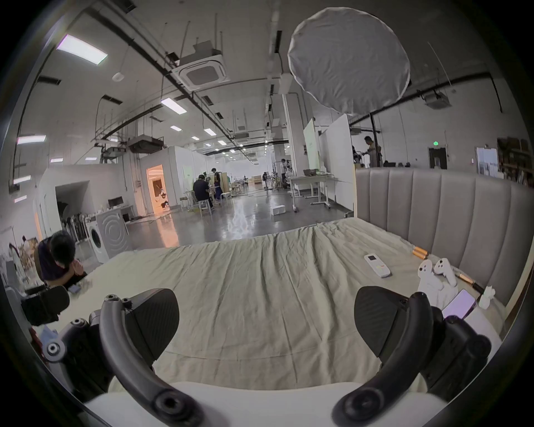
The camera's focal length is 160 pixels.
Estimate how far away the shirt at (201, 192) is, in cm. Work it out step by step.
Actual size ≈ 57.8 cm
Opposite edges: (201, 179), (201, 200)
Apparent size = 200 - 179 = 21 px
Depth = focal length × actual size / apparent size = 160 × 57.8 / 21 = 440.4 cm
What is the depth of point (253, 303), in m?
0.440
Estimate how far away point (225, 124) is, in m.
7.233
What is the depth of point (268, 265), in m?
0.651
